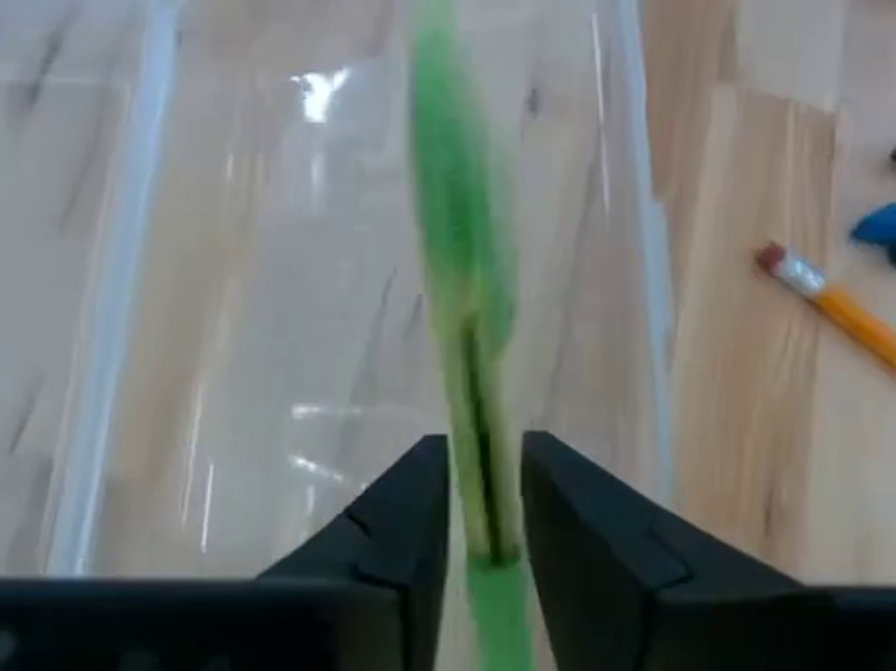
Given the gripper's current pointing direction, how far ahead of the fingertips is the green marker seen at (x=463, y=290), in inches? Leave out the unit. 3.3
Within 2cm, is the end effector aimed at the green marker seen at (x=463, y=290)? yes
